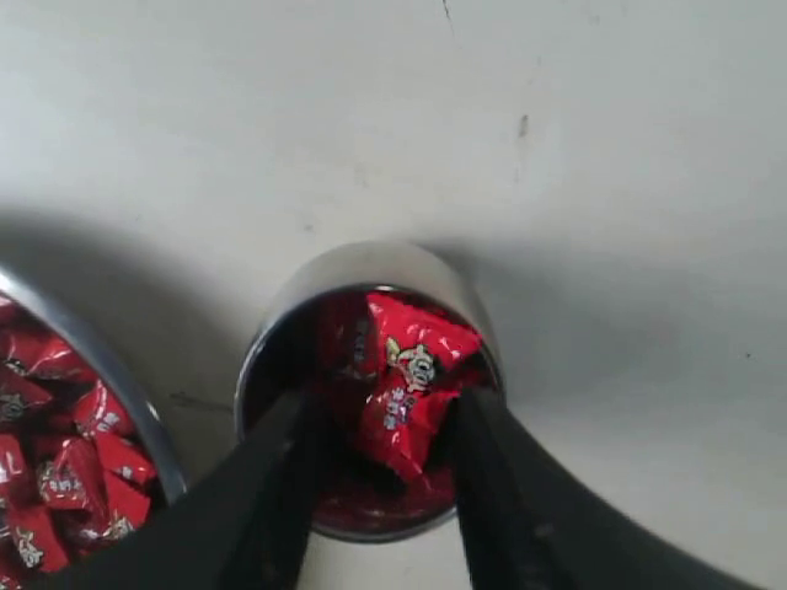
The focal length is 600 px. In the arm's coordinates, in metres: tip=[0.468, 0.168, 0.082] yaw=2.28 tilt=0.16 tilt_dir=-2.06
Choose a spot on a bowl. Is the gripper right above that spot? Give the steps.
Bowl: pixel (364, 507)
Where the gripper would land: (398, 343)
Offset right in the image: about -0.008 m
Offset up in the image: about -0.040 m
Image right, in the arm's axes = (cos(yaw), sin(yaw)) = (cos(2.28), sin(2.28)) = (-0.651, 0.759)
Image up, in the arm's axes = (-sin(yaw), cos(yaw)) = (-0.759, -0.651)
Move = offset right * image right + offset up * image up = -0.008 * (-0.651, 0.759) + (-0.040) * (-0.759, -0.651) = (0.036, 0.020) m
Goal = tip + move = (0.468, 0.168) + (0.036, 0.020) = (0.504, 0.188) m
Length of the move = sqrt(0.036^2 + 0.020^2) = 0.041 m
Lined up (within 0.02 m)? 0.041 >= 0.02, so no
